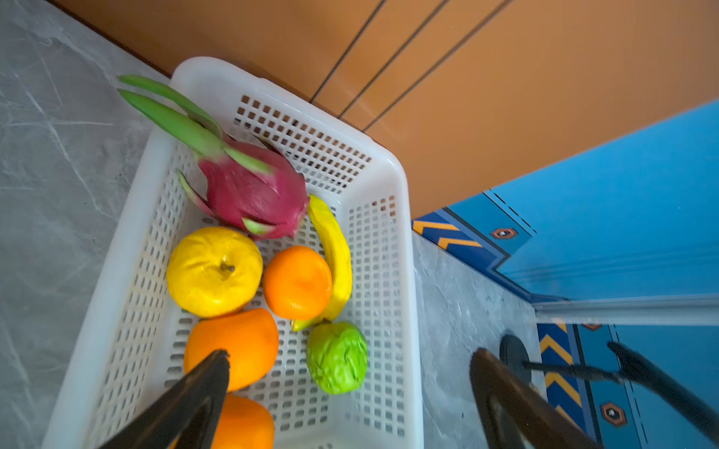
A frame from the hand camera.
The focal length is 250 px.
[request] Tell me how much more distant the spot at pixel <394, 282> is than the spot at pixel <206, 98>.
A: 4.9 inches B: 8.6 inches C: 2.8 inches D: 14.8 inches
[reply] C
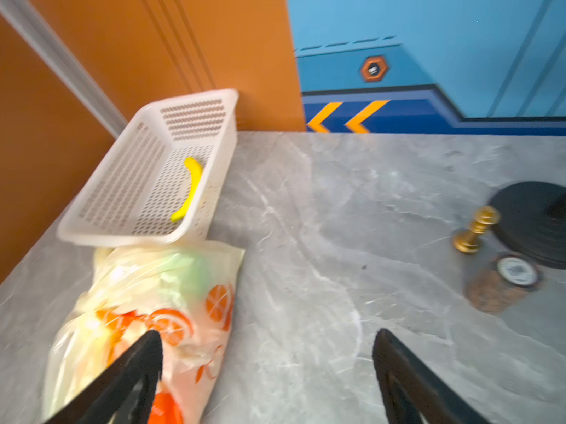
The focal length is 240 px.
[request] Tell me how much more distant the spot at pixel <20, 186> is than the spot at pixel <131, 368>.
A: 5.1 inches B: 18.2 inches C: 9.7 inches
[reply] B
